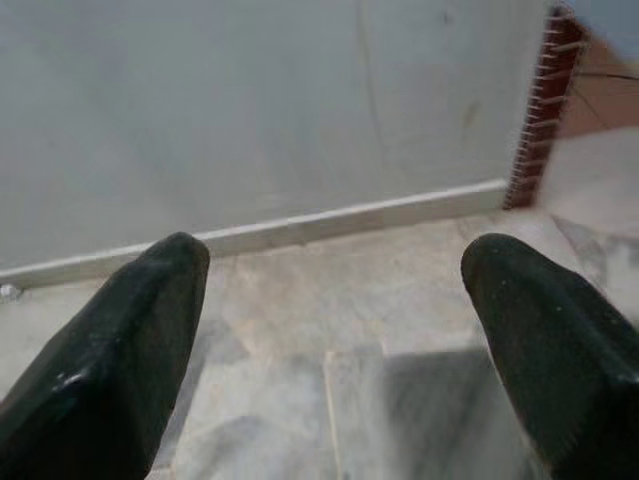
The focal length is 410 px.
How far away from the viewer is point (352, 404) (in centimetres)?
79.8

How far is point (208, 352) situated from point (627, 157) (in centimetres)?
110.6

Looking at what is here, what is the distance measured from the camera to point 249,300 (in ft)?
3.230

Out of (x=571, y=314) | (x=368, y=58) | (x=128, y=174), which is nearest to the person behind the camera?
(x=571, y=314)

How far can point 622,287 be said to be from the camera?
0.806 meters

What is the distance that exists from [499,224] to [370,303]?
0.359m

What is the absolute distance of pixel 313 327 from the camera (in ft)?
2.971

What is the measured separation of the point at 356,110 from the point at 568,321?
75.8 cm

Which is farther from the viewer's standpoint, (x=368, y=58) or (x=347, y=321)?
(x=347, y=321)

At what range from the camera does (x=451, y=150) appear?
848 mm

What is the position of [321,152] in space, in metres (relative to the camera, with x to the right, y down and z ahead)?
(0.009, -0.169, 0.841)

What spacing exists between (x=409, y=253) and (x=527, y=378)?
2.960ft

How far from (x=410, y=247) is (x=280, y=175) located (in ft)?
1.161

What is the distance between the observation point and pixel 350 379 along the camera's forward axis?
0.825m

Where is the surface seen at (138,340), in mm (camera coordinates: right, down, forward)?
(-28, 16, 63)

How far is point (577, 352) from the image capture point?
2.43 inches

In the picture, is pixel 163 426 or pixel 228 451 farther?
pixel 228 451

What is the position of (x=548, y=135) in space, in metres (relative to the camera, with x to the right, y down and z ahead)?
(0.461, -0.196, 0.801)

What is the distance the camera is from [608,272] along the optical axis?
0.829m

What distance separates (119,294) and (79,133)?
865mm

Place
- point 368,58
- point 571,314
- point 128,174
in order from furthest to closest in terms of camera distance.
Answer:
point 128,174
point 368,58
point 571,314

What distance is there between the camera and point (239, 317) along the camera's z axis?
3.161ft

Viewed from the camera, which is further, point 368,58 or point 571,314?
point 368,58
